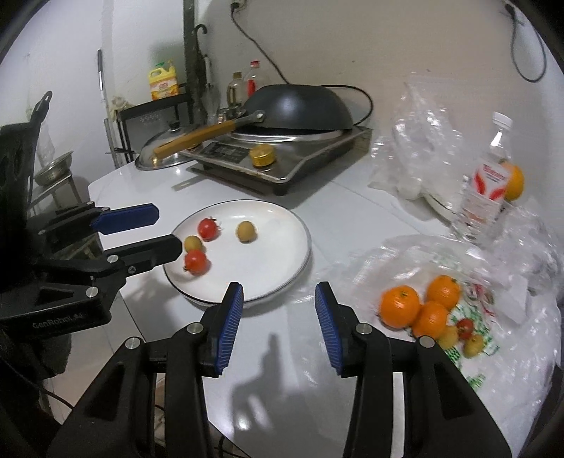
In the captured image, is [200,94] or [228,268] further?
[200,94]

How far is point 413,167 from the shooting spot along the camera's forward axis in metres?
0.285

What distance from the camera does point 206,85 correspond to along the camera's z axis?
84.5cm

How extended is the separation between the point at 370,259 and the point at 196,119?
1.095m

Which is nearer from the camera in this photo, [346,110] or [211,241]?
[211,241]

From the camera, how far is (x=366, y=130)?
0.533 m

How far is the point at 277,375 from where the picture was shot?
15.8 centimetres

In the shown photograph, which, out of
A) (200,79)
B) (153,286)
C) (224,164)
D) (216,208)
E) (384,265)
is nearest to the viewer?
(384,265)

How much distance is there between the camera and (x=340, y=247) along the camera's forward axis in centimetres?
28.3

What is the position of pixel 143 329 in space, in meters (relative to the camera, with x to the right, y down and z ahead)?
(-0.148, 0.109, 0.185)

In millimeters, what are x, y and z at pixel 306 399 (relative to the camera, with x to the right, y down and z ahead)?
(23, 141, 139)

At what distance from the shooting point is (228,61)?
733 millimetres

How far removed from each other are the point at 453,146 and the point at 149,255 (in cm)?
38.4

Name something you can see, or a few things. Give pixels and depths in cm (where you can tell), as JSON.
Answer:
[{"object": "open plastic bag", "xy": [494, 317]}, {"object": "water bottle", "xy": [483, 197]}, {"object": "upturned black wok", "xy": [300, 106], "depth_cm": 41.2}, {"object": "white plate", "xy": [279, 254], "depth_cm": 26.3}, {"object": "induction cooker", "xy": [282, 159], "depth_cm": 33.3}, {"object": "steel lid", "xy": [159, 159]}]

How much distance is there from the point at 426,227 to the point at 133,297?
45.5 cm

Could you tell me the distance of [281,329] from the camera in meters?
0.194

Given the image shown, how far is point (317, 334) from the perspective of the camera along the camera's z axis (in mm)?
188

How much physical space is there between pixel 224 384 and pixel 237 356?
0.102 ft
